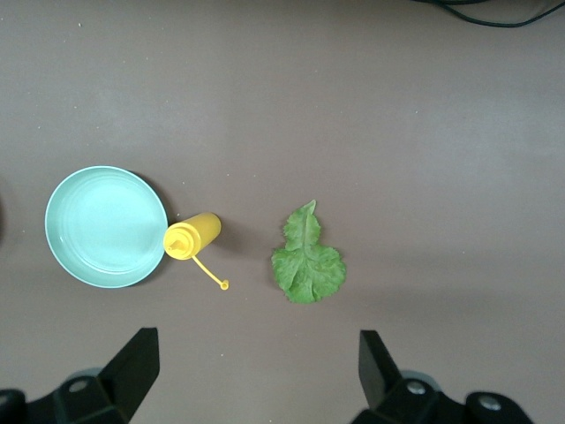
Q: If you cut the photo vertically between the green lettuce leaf and the yellow squeeze bottle near [195, 238], would the yellow squeeze bottle near [195, 238] be on the left-hand piece? Return JSON.
A: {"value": "yes"}
Q: If the box drawn around the yellow squeeze bottle near [195, 238] is expanded until it covers the green lettuce leaf too, which vertical edge of the box stays where it was, the right or left one? Return JSON.
A: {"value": "left"}
